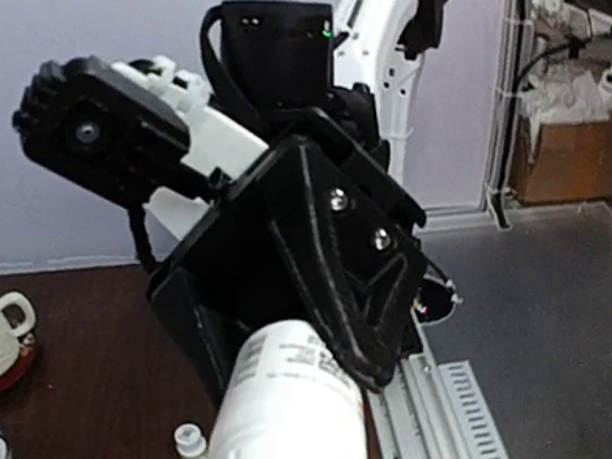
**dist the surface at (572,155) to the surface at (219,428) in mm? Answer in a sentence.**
The distance from the surface at (572,155) to the surface at (219,428) is 889 millimetres.

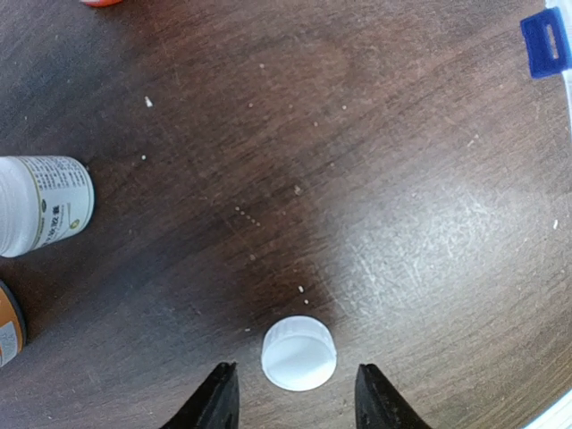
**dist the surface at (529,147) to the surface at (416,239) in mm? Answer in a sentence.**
The distance from the surface at (529,147) to the surface at (416,239) is 73 millimetres.

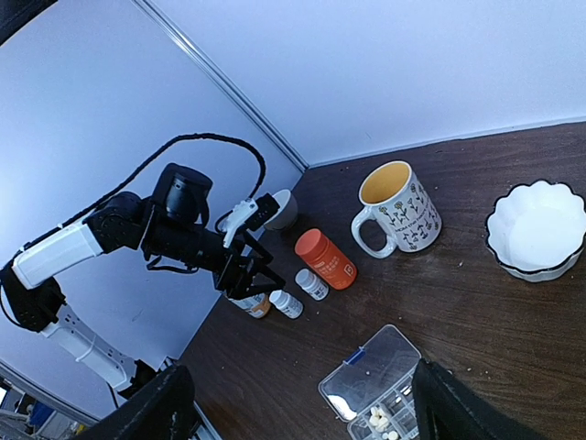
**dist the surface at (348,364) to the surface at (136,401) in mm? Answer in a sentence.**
The distance from the surface at (348,364) to the surface at (136,401) is 343 millimetres.

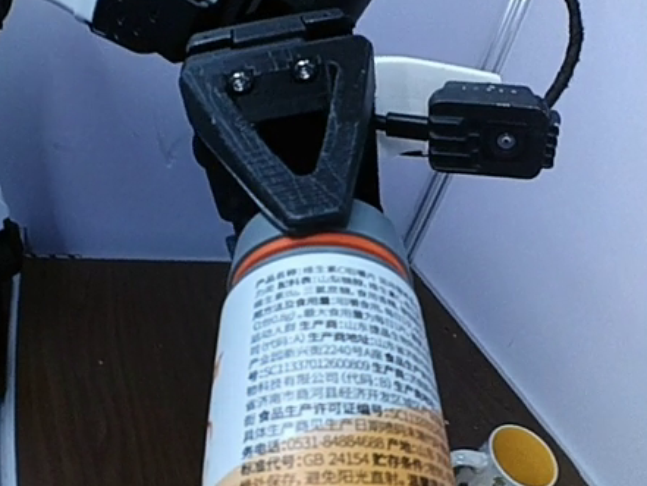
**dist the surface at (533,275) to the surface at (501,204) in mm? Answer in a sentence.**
The distance from the surface at (533,275) to the surface at (501,204) is 140 millimetres.

